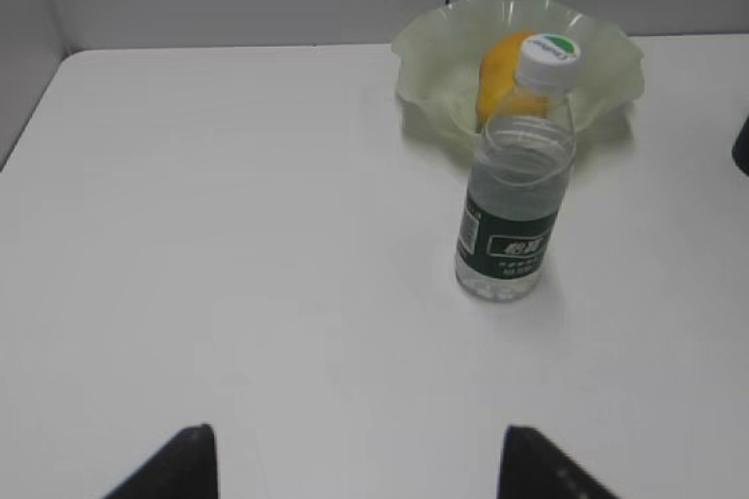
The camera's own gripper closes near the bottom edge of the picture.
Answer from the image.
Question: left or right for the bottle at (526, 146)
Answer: right

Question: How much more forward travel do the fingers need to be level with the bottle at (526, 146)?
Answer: 26.8 cm

